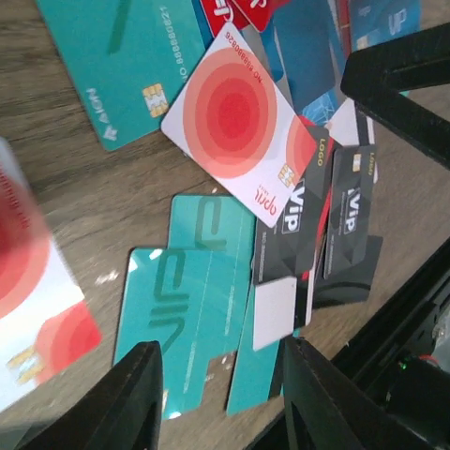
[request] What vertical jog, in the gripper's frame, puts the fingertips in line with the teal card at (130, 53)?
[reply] up: 73 mm
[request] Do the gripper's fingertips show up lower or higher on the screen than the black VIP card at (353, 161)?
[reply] lower
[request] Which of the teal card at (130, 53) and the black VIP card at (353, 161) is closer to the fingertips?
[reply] teal card
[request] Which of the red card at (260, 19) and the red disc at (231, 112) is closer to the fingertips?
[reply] red disc
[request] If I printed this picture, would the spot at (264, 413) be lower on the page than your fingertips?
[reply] yes
